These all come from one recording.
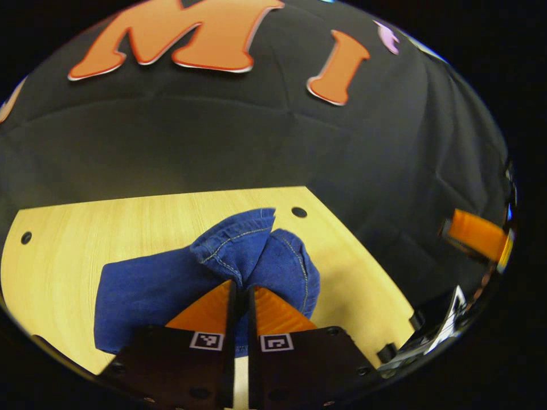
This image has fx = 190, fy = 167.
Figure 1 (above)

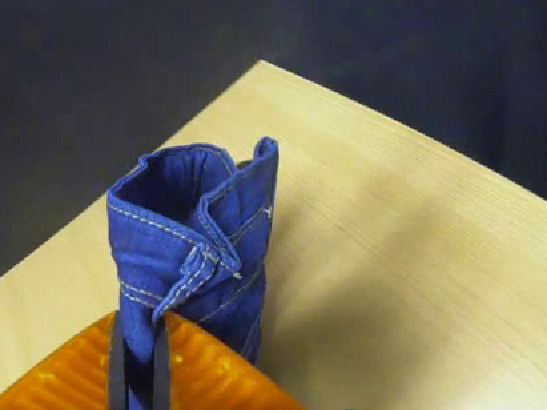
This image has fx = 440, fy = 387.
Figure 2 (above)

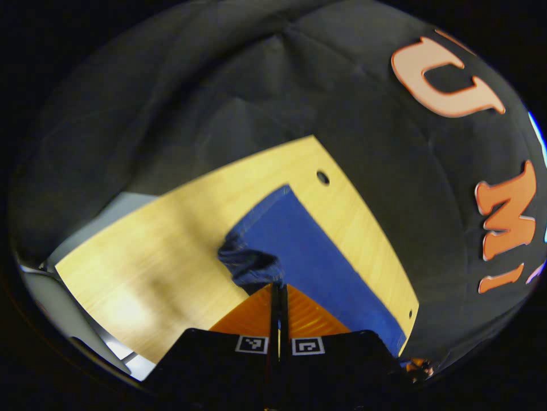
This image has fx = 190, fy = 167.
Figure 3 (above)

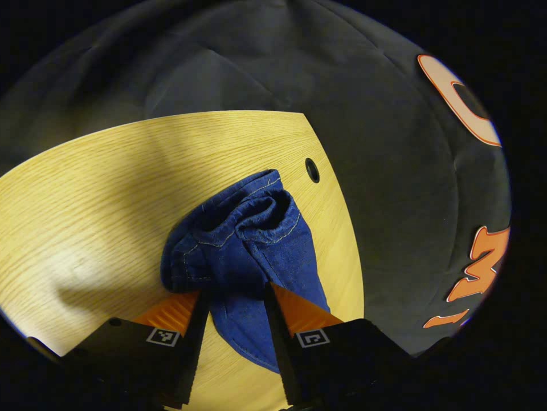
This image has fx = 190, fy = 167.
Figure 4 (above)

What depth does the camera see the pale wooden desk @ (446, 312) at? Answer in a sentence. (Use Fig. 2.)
Measured from the camera, the pale wooden desk @ (446, 312) is 29.2 centimeters away.
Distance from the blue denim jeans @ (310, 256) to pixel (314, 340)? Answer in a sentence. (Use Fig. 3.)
Pixel (314, 340) and the blue denim jeans @ (310, 256) sit about 32.7 centimeters from each other.
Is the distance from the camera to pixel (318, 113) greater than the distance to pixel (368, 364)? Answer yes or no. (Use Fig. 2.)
yes
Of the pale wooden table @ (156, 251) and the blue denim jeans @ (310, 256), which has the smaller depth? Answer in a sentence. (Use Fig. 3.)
Comparing the pale wooden table @ (156, 251) with the blue denim jeans @ (310, 256), the nearer to the camera is the pale wooden table.
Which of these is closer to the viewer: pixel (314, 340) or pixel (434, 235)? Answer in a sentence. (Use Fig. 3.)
Comparing how far pixel (314, 340) and pixel (434, 235) are from the camera, the nearer is pixel (314, 340).
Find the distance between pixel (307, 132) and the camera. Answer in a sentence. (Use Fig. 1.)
Pixel (307, 132) sits 45.5 centimeters from the camera.
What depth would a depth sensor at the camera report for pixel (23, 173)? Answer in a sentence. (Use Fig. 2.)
Judging by eye, pixel (23, 173) is 39.7 centimeters from the camera.
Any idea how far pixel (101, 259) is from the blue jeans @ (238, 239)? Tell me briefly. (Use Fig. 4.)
Straight-line distance, pixel (101, 259) to the blue jeans @ (238, 239): 11.0 centimeters.
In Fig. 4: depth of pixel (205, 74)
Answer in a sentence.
The camera's distance to pixel (205, 74) comes out to 34.4 centimeters.
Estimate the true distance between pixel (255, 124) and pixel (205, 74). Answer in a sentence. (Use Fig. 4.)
As the crow flies, pixel (255, 124) to pixel (205, 74) is 30.6 centimeters.
